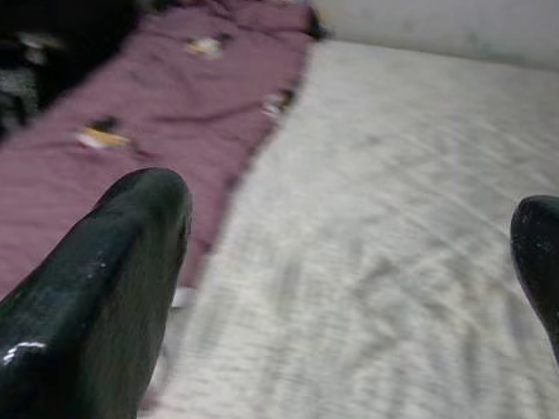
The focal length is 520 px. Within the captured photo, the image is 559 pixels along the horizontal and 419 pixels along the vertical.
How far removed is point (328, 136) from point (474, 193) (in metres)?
0.290

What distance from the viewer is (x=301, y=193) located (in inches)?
31.82

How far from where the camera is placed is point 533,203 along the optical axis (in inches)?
3.62

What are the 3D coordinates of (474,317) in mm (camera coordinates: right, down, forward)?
(236, 130, 611)

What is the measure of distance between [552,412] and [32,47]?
130.2 centimetres

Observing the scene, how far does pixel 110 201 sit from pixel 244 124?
33.90 inches

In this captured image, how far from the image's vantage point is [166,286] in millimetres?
93

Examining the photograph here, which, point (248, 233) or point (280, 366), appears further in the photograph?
point (248, 233)

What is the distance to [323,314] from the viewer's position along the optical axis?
2.003 ft

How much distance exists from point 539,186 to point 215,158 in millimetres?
553

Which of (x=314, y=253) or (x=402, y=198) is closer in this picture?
(x=314, y=253)

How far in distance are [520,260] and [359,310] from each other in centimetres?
53.2

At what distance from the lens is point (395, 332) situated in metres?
0.592

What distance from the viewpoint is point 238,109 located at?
0.969 meters

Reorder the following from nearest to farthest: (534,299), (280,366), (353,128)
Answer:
(534,299) → (280,366) → (353,128)

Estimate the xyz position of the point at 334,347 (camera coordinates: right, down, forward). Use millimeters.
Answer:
(61, 151, 572)

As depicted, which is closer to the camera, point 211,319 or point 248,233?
point 211,319

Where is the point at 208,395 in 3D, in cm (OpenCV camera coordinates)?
(-6.9, 18.2, 52.4)

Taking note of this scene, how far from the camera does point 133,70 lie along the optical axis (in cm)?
108.9

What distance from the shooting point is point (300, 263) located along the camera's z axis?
679 millimetres

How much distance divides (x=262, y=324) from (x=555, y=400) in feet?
1.053

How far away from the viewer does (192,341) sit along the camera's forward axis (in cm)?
57.7

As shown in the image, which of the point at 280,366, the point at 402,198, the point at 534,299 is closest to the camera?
the point at 534,299
